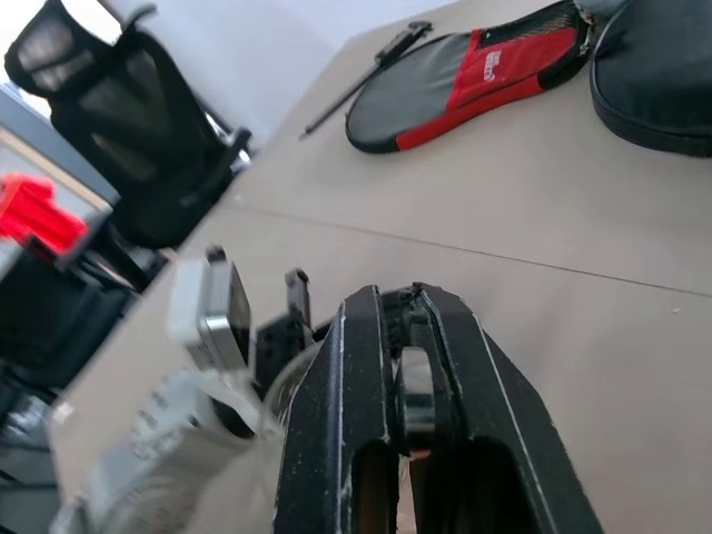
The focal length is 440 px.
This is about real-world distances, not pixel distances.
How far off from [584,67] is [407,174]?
178mm

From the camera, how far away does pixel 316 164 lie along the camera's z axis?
57.2 cm

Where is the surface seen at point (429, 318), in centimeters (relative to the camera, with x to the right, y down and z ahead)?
(1.3, 0.9, 7.6)

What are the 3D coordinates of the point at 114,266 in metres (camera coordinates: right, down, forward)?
(-0.683, 0.005, 1.247)

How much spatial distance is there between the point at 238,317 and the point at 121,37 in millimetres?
1017

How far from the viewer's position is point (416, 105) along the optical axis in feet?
1.55

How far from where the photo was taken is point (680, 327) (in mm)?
222

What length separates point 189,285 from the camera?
0.21m

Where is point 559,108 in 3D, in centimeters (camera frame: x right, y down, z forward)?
(17.7, -13.4, 37.6)

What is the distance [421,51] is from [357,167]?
17.6cm

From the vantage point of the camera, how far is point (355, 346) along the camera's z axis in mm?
69

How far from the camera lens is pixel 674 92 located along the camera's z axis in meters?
0.28

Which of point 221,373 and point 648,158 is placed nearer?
point 221,373

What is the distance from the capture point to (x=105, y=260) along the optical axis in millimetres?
1236

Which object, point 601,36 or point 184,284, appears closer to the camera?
point 184,284

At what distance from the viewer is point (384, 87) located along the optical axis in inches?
21.34

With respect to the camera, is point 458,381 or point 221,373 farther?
point 221,373

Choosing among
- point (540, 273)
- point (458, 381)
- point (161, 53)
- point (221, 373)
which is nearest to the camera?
point (458, 381)

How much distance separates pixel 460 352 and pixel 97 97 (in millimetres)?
1228

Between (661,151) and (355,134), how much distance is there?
1.022 ft

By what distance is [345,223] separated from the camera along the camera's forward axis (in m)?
0.45

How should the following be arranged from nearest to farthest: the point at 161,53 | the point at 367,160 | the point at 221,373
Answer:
the point at 221,373, the point at 367,160, the point at 161,53

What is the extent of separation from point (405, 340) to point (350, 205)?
0.40 m
